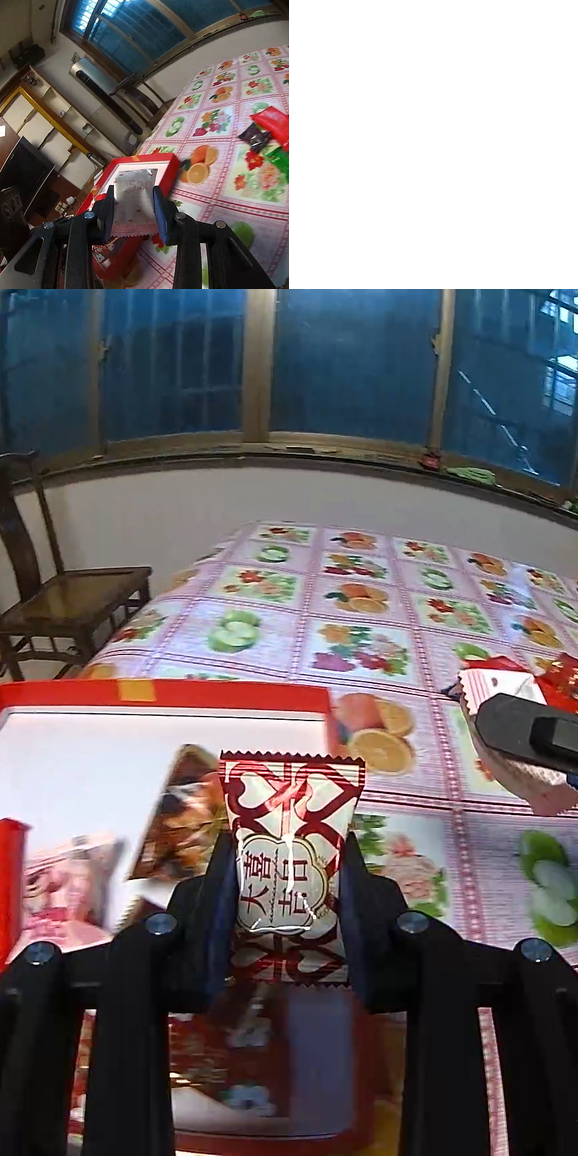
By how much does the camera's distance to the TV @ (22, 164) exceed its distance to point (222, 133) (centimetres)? Approx. 109.4 cm.
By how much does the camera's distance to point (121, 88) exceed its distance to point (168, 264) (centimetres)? Approx. 125.3 cm.
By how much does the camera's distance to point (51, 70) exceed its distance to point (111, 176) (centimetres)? Approx. 119.8 cm.
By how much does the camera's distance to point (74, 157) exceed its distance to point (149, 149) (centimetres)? Approx. 152.2 cm.
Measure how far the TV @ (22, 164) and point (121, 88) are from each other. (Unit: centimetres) Approx. 173.2 cm.
